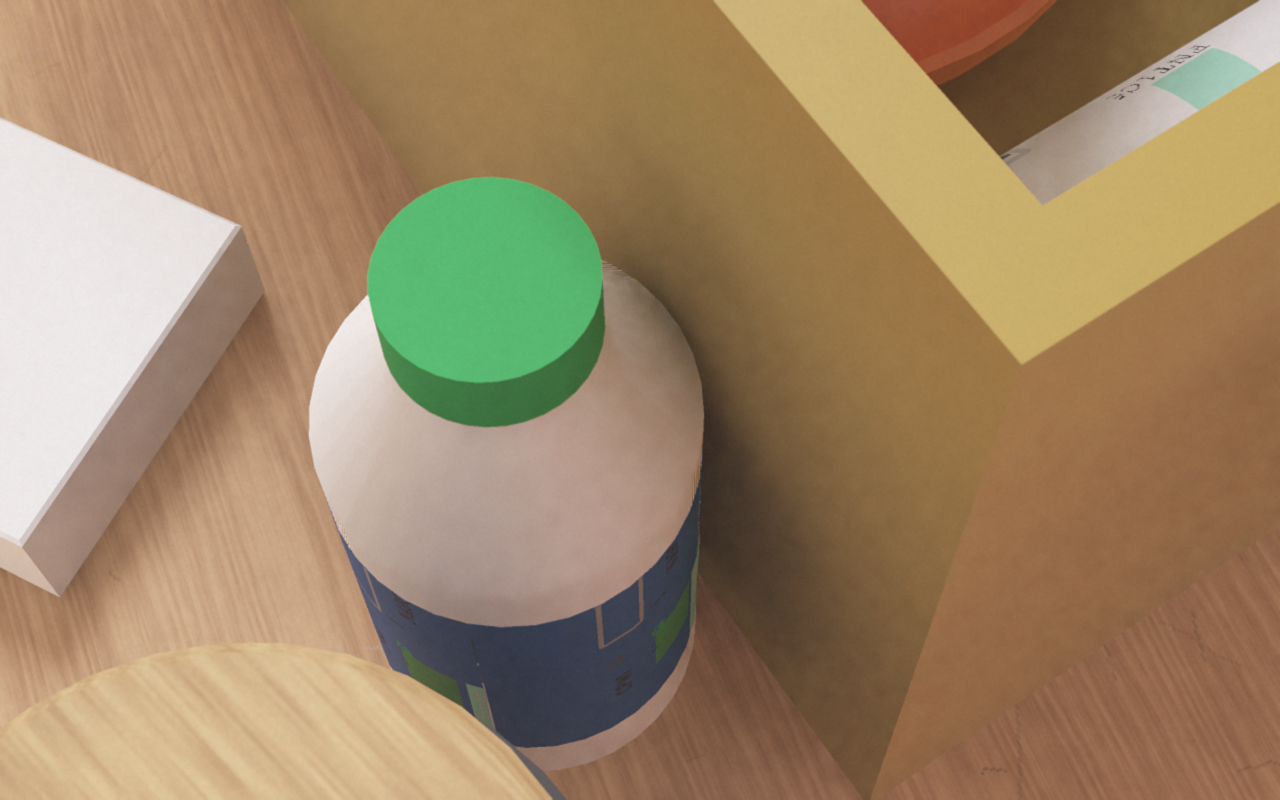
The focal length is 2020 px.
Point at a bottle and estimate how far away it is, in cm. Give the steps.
Pixel: (517, 469)
Edges: (314, 465), (701, 481)
Span in the image = √((701 - 314)² + (481 - 465)²) = 387 px
Actual span ≈ 5.5 cm
Depth = focal length · actual span / span in the image = 2020 · 5.5 / 387 = 28.7 cm
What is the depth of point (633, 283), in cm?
29.7
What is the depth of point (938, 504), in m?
0.24
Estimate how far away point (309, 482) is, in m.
0.38
